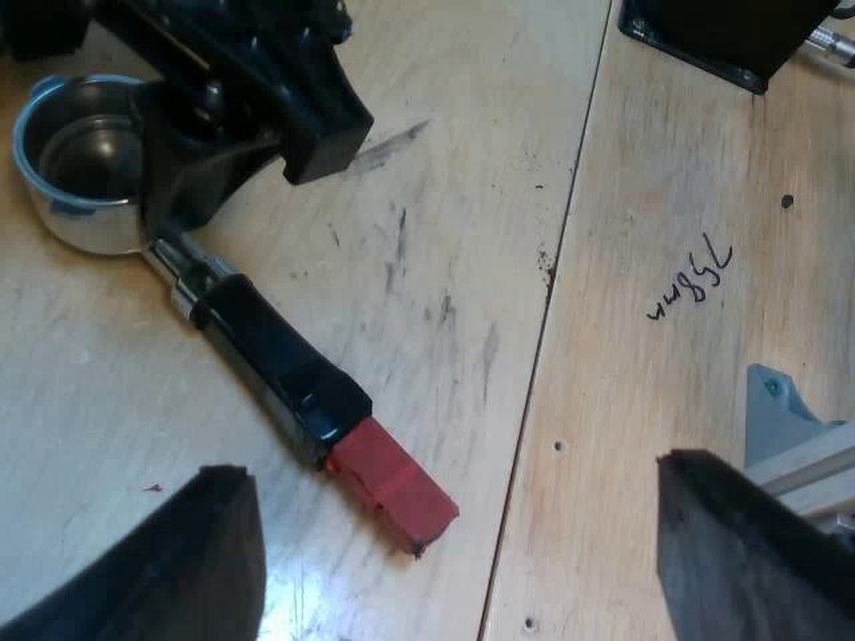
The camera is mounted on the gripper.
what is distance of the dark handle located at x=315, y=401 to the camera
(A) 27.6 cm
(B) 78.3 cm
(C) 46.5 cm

(A) 27.6 cm

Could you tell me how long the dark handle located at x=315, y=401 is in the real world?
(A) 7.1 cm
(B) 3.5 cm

(A) 7.1 cm

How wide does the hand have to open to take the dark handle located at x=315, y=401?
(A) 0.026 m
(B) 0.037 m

(A) 0.026 m

